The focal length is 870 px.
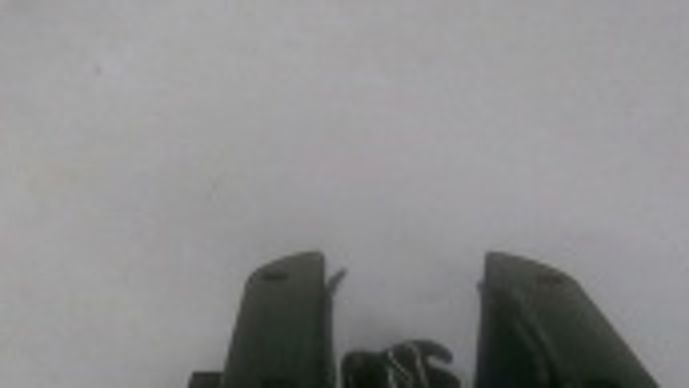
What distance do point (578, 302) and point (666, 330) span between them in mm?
39

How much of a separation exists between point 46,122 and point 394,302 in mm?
63

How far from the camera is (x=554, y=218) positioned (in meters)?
0.13

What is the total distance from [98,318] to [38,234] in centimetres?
1.7

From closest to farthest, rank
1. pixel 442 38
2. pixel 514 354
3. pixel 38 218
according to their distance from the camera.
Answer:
pixel 514 354 < pixel 38 218 < pixel 442 38

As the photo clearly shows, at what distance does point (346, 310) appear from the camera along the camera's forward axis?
0.12m

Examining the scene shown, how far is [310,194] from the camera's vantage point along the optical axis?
0.13m

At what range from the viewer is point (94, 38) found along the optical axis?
0.493 ft

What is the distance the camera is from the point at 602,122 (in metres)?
0.14

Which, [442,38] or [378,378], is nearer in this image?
[378,378]

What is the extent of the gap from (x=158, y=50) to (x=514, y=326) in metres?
0.09

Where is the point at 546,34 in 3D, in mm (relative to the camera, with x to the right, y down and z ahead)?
(34, -27, 152)

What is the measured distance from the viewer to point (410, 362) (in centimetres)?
9.5

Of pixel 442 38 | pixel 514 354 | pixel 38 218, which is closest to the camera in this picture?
pixel 514 354

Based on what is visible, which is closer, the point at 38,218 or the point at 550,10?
the point at 38,218

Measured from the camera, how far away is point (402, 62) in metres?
0.15

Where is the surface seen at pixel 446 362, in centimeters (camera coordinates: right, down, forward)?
(1.1, 1.9, 9.6)

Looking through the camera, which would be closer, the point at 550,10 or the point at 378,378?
the point at 378,378

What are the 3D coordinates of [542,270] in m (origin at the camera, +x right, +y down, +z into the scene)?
(0.021, 0.008, 0.093)

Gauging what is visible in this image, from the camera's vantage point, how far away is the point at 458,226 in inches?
5.03

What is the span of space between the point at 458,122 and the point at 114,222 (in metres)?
0.06

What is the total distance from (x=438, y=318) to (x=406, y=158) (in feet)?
0.09

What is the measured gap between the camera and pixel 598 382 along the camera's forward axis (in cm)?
7.1
